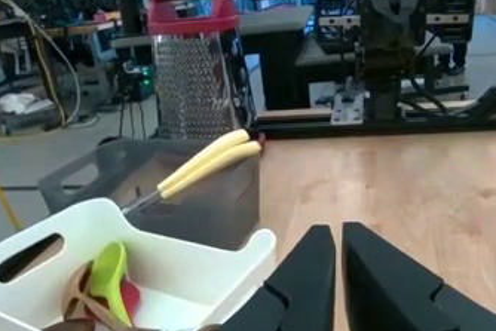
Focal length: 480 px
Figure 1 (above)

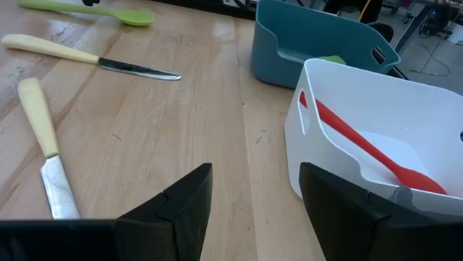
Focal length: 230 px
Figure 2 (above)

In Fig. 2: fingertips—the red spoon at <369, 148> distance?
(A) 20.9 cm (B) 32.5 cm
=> A
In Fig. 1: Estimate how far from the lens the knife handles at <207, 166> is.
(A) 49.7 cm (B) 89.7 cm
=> A
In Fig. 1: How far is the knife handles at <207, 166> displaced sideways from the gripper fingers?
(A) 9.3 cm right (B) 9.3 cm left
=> B
